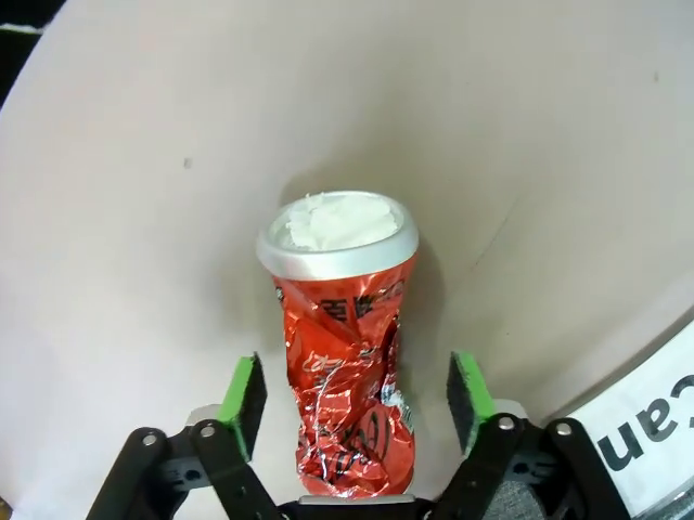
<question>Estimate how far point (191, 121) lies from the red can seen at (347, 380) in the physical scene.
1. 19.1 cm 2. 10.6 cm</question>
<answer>2</answer>
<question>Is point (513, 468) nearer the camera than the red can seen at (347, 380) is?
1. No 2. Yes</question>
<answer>2</answer>
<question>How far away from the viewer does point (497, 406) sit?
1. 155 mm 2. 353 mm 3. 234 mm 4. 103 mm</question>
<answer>4</answer>
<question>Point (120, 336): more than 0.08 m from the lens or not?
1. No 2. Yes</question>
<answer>2</answer>
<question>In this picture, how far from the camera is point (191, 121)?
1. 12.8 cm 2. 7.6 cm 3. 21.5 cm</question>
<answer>1</answer>
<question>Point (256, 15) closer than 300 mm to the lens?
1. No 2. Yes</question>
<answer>2</answer>
